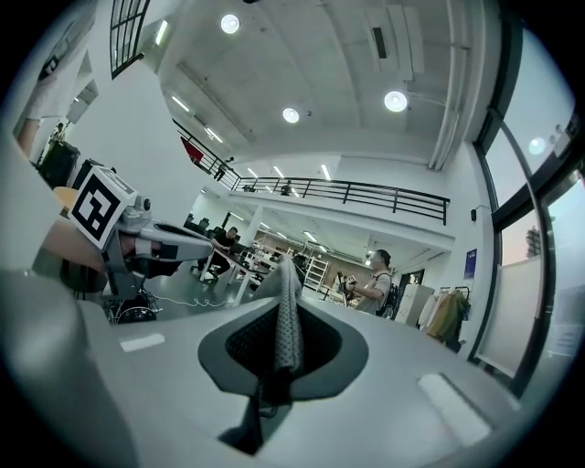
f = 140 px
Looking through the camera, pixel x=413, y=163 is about 279 cm away.
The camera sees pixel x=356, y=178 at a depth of 347 cm.
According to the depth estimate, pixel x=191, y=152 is 407 cm from the camera.
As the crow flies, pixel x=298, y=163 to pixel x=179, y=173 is 477 cm.
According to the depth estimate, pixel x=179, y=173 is 274 cm from the camera.
